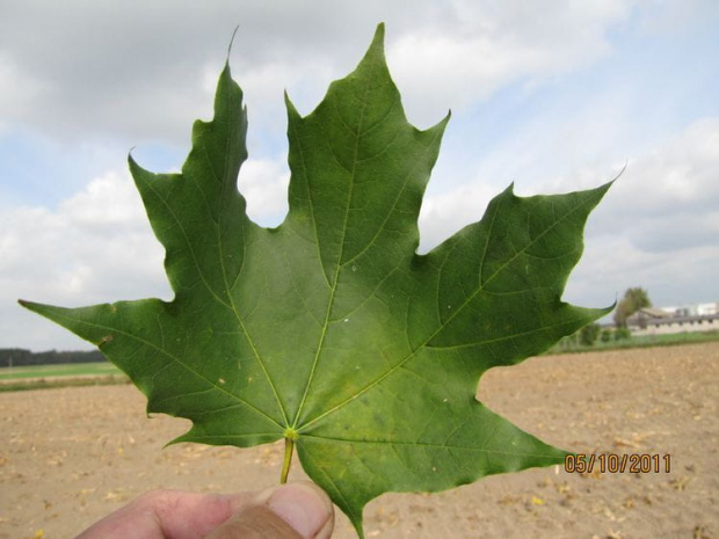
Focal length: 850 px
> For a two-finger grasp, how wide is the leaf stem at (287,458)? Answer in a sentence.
It's about 2 mm across.
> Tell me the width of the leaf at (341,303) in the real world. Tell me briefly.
Something like 173 mm.
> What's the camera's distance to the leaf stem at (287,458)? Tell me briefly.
Estimated at 261 mm.
